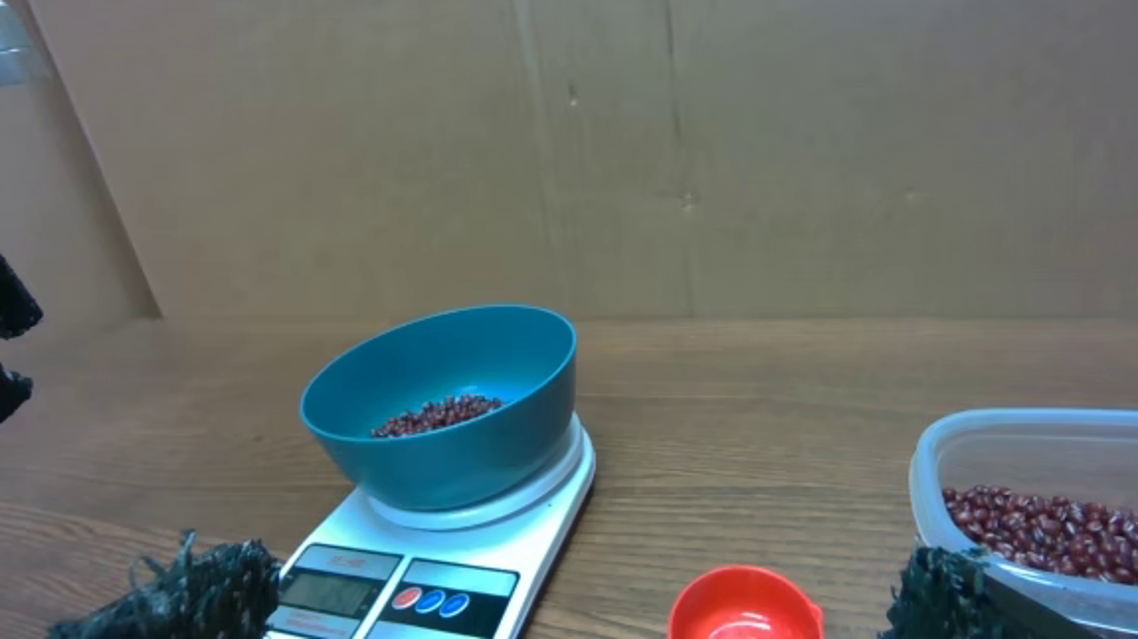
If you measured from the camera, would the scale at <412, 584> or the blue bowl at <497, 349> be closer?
The scale
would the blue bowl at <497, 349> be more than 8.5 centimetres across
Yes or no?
Yes
